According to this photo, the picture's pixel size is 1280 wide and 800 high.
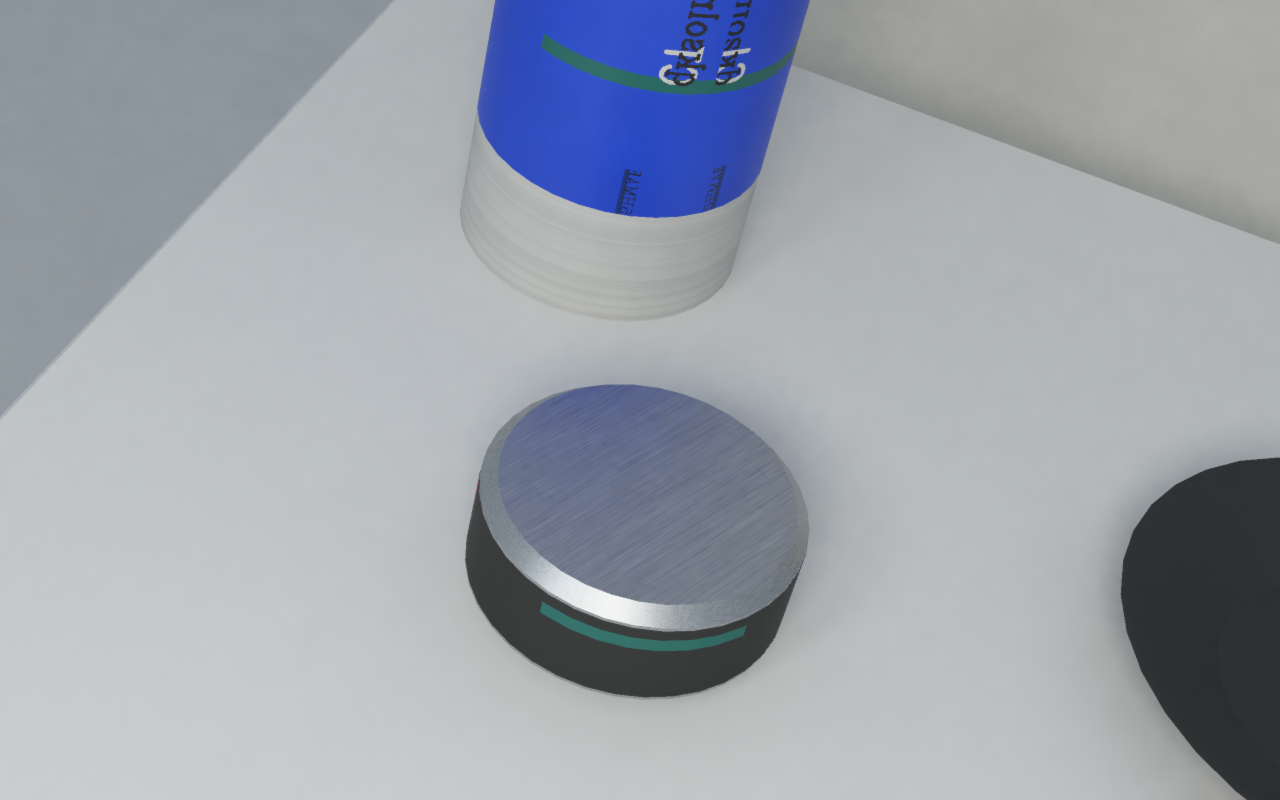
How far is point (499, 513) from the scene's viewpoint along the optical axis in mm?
512

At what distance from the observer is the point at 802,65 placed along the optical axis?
854 millimetres

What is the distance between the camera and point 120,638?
50.4cm

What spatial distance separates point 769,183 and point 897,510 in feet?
0.488

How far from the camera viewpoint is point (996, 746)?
533 millimetres

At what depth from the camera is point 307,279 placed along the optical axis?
0.613 m

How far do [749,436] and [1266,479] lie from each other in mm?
161

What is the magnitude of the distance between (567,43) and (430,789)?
0.206 meters

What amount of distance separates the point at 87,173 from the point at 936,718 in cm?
139.1

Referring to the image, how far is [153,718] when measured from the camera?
1.605 ft

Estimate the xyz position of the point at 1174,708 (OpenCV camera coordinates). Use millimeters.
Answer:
(135, 78, 526)

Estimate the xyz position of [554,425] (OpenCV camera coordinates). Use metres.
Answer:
(-0.022, 0.007, 0.537)

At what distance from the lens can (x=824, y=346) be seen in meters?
0.637

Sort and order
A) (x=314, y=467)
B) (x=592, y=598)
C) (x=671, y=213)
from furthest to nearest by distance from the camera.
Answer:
1. (x=671, y=213)
2. (x=314, y=467)
3. (x=592, y=598)

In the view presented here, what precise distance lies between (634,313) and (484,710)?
0.158 metres

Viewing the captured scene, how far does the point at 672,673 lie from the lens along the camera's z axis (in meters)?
0.511

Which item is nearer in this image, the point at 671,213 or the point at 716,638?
the point at 716,638

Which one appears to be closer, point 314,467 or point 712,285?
point 314,467

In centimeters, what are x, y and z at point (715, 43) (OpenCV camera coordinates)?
(2.0, -9.6, 56.2)

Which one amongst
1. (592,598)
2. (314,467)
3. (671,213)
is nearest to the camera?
(592,598)

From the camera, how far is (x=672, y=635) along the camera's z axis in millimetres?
501

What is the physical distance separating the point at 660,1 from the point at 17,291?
1.219m
